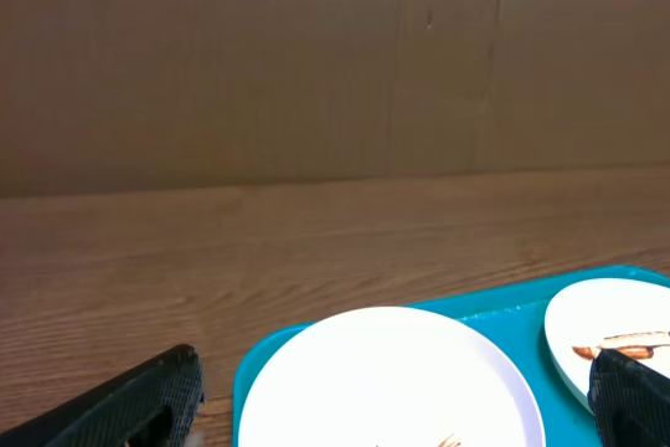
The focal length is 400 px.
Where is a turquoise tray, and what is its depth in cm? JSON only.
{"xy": [503, 311], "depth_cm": 36.7}
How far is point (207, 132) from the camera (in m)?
0.541
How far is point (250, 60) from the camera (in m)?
0.508
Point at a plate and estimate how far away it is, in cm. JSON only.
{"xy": [387, 378], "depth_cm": 29.4}
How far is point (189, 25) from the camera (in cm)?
47.4
